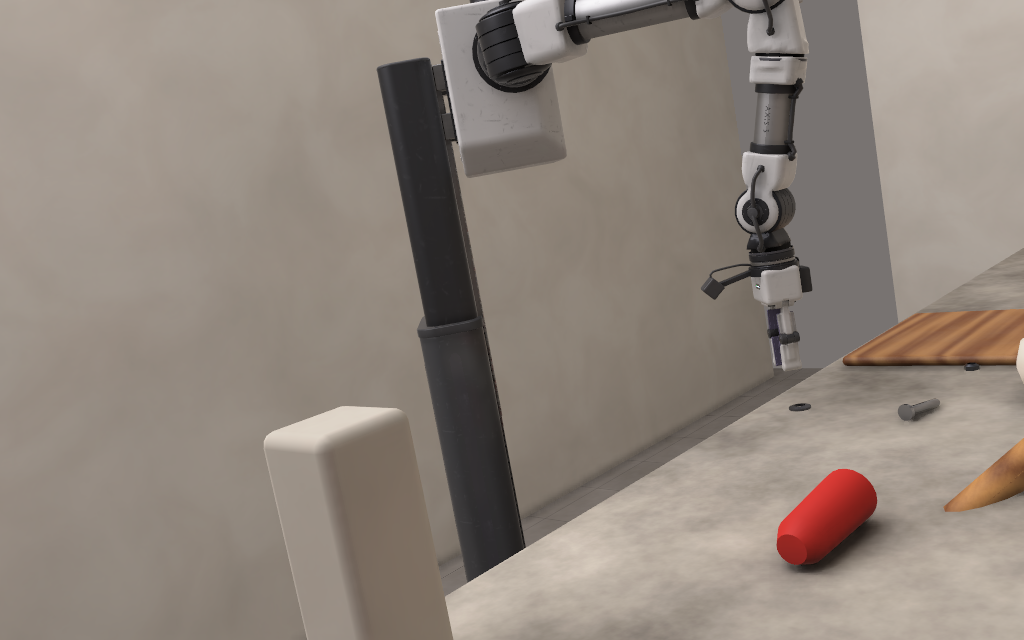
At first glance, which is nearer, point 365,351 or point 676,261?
point 365,351

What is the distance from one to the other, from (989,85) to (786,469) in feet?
10.12

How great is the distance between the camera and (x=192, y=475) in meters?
2.42

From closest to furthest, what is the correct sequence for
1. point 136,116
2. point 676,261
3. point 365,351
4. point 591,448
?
point 136,116
point 365,351
point 591,448
point 676,261

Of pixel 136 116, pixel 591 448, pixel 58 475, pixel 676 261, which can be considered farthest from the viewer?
pixel 676 261

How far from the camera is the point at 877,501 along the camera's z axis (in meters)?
1.00

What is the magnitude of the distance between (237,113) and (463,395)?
1.32 m

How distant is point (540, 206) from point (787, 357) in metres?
2.16

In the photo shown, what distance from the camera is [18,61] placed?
2155 mm

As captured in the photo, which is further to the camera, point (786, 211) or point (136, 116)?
point (136, 116)

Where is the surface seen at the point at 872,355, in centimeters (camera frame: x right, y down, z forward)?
(59.2, 5.8, 154.3)

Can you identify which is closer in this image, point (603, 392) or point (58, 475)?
point (58, 475)

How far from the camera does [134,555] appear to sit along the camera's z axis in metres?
2.31

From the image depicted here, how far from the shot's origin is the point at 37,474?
2152 mm

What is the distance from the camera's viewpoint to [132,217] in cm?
233.4

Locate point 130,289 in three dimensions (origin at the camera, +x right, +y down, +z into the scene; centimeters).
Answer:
(-94.3, -7.5, 232.4)

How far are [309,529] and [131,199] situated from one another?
1.85 meters

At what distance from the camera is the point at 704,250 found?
4220mm

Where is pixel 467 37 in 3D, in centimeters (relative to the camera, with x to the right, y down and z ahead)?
(-7.2, -45.4, 151.2)

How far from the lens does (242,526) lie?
252.1 centimetres

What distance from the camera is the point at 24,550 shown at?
2126mm

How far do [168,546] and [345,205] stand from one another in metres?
1.07

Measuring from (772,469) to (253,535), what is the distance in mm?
1770
